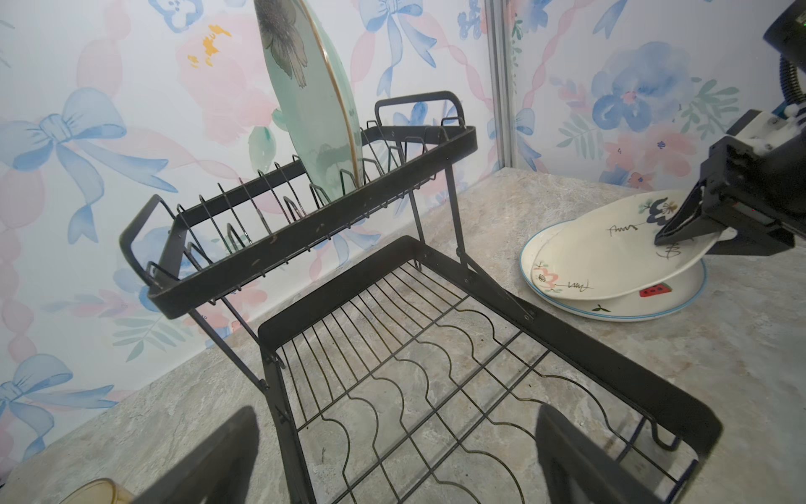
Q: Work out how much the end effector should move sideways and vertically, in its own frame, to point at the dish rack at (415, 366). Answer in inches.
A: The in-plane displacement from the gripper axis to the dish rack at (415, 366) amounts to 1.1 inches to the right and 7.7 inches down.
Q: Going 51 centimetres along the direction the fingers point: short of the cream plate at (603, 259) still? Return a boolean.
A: false
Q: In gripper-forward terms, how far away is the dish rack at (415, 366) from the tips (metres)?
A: About 0.210 metres, forward only.
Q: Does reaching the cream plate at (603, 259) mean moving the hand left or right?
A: I'd say right.
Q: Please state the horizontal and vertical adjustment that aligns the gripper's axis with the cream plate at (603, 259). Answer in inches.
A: The gripper should go 11.0 inches to the right and 3.2 inches down.
